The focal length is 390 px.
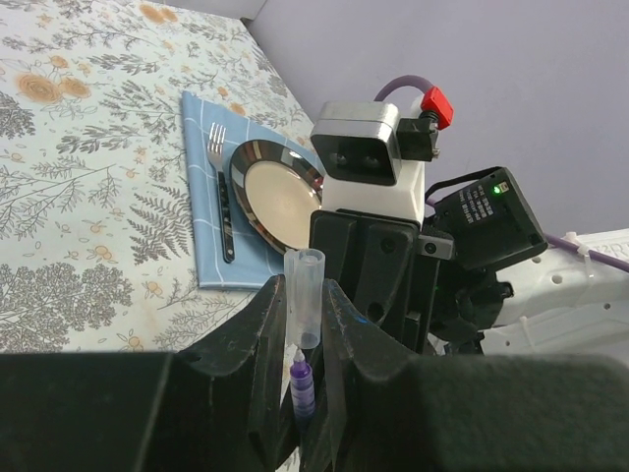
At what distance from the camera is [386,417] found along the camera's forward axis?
4.1 centimetres

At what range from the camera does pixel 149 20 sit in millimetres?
610

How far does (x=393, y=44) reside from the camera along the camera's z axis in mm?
736

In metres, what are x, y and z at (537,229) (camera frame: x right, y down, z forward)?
(0.145, -0.006, 0.241)

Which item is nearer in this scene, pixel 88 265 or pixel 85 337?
pixel 85 337

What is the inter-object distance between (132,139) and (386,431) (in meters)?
0.500

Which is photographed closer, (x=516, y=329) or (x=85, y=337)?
(x=85, y=337)

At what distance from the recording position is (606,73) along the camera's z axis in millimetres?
589

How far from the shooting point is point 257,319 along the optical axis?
0.098 metres

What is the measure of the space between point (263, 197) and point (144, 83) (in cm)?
22.7

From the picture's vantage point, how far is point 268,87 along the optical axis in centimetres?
76.7

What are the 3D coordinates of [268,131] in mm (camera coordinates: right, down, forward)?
(-64, -183, 653)

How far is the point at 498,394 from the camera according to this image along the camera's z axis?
0.104 ft

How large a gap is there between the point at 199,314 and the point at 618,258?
389 millimetres

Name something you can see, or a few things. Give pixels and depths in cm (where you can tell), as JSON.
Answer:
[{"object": "clear pen cap", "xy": [303, 293]}, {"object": "fork", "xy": [223, 188], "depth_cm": 51.7}]

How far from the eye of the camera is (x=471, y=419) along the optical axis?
0.100 feet

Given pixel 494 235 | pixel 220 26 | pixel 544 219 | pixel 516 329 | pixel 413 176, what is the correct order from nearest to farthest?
pixel 413 176, pixel 494 235, pixel 516 329, pixel 544 219, pixel 220 26

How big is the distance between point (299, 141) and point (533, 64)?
0.419 meters
